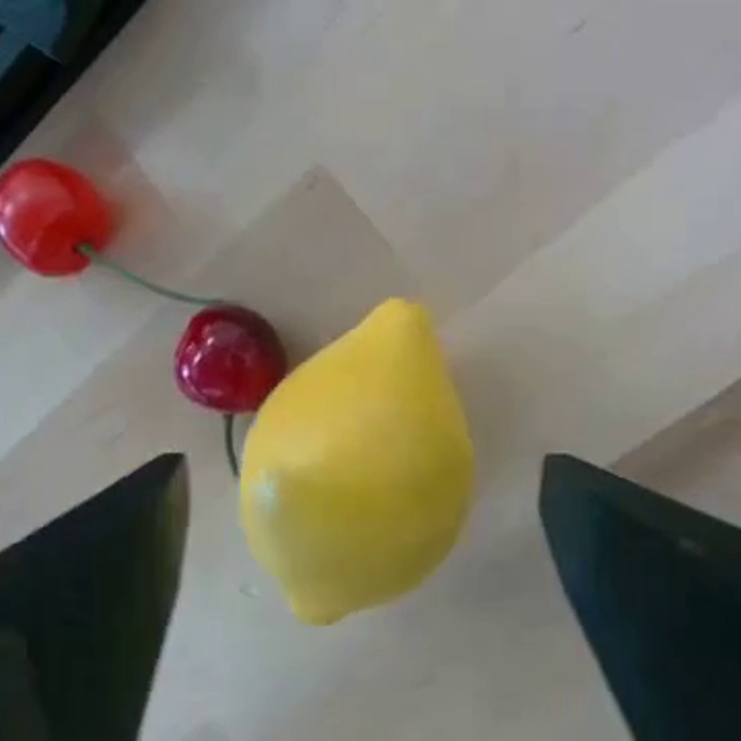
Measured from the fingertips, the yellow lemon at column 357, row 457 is 0.7 cm away.
